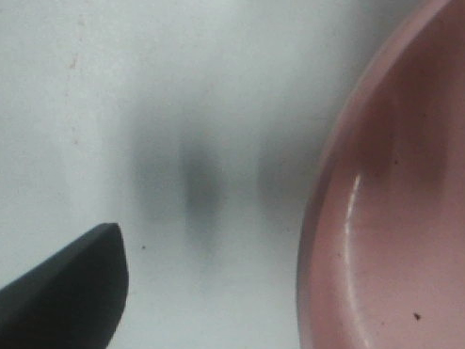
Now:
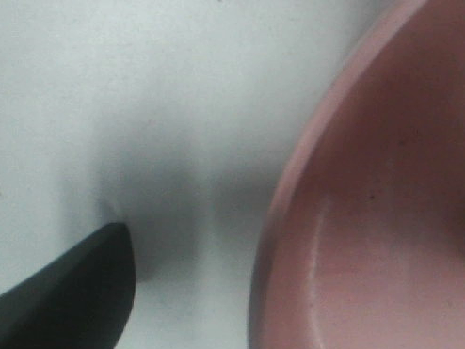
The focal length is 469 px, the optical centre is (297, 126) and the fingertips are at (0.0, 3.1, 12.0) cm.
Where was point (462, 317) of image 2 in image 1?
[464, 275]
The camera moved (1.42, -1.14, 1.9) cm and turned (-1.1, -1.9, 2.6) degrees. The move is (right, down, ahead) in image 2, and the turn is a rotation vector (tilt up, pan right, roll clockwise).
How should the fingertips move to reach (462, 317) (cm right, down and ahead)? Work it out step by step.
In image 1: (464, 275)
Lens distortion: small
Corrected for the turn = (464, 275) rotated by (1.1, 1.9, -2.6) degrees = (487, 259)
Parallax in y = 259 - 317 = -58 px
Pixels from centre = 259 - 126 = 133 px
Depth = (focal length × move down - pixels from centre × move ahead) / parallax = (469 × (-1.14) - 133 × 1.9) / (-58) = (-534.66 - 252.7) / (-58) = -787.36 / (-58) = 13.6 cm
Right of the camera = (x - centre x) × depth / focal length = (462 - 297) × 13.6 / 469 = 4.8 cm
Down from the camera = (y - centre y) × depth / focal length = (317 - 126) × 13.6 / 469 = 5.5 cm
From the fingertips = (right, down, depth) - fingertips = (4.8, 5.5, 13.6) - (0.0, 3.1, 12.0) = (4.8, 2.4, 1.6) cm
Would the fingertips close on that exact spot? no
